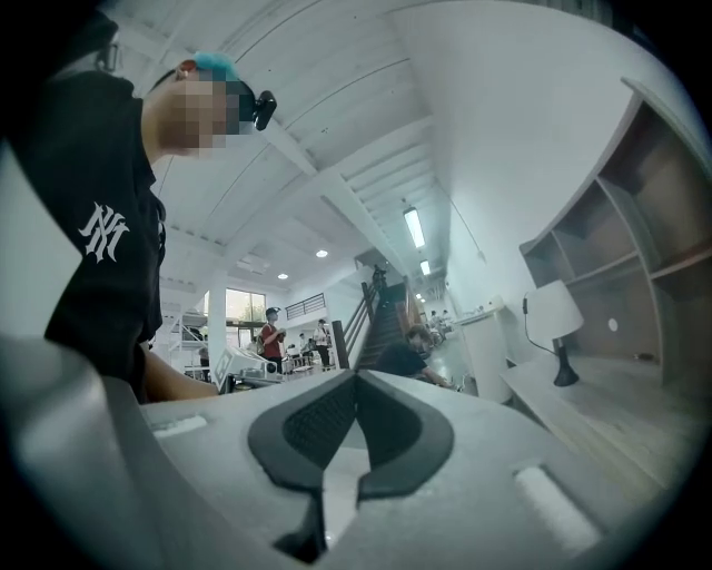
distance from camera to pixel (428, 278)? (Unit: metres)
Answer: ~3.765 metres
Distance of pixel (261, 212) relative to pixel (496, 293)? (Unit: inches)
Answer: ~113.9 inches
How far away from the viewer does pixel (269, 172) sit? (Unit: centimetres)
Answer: ~150.4 centimetres
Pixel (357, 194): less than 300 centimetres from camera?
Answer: yes
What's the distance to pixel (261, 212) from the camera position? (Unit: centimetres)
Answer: ~189.2 centimetres
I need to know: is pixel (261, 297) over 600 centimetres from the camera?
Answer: no
